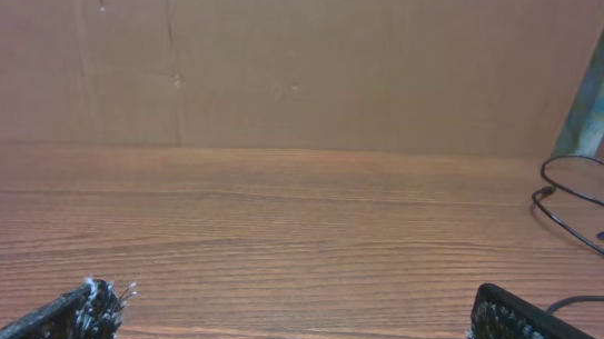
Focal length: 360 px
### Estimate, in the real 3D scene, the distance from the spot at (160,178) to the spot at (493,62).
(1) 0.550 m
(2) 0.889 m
1

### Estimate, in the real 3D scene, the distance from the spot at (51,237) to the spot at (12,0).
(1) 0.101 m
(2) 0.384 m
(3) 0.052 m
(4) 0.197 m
2

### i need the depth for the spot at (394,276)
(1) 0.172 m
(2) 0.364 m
2

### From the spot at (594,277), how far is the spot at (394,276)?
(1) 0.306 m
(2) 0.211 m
2

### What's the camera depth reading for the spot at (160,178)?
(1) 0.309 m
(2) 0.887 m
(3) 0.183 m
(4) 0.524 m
4

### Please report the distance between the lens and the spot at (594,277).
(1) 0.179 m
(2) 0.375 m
2

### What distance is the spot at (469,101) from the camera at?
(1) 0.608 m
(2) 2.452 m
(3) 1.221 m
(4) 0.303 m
1

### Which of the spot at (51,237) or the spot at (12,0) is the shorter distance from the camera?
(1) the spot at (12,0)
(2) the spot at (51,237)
2

